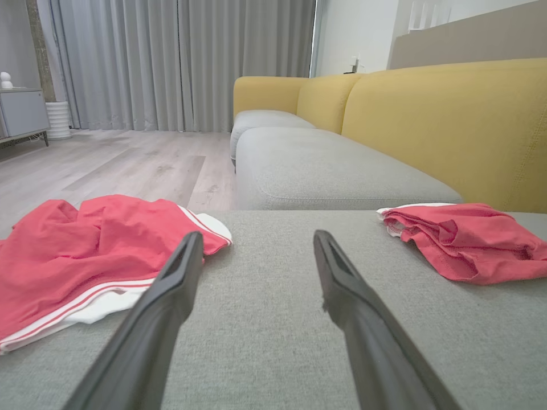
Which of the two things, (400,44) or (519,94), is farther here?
(400,44)

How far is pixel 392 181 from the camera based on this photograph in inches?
28.99

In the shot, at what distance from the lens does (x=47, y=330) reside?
0.663 feet

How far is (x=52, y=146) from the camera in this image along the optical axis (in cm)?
241.8

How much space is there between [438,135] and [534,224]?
1.651 feet

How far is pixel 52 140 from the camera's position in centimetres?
263.2

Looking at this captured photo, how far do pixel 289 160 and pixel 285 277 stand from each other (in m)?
0.609

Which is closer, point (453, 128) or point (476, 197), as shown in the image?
point (476, 197)

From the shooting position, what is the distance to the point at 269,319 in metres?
0.234

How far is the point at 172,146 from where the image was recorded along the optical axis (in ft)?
8.752

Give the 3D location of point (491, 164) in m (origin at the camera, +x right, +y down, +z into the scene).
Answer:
(0.548, -0.102, 0.723)

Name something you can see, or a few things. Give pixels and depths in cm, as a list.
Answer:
- folded garment [473,242]: 29.8 cm
- yellow backrest [478,125]: 76.4 cm
- red garment [74,257]: 25.4 cm

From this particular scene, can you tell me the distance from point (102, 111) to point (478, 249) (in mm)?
3979

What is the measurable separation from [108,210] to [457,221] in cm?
37.8

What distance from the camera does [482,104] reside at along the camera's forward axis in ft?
2.487

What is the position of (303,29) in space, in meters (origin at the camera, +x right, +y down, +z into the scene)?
(0.359, -2.080, 3.387)

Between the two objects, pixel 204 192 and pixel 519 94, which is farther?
pixel 204 192

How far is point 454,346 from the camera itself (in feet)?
0.727
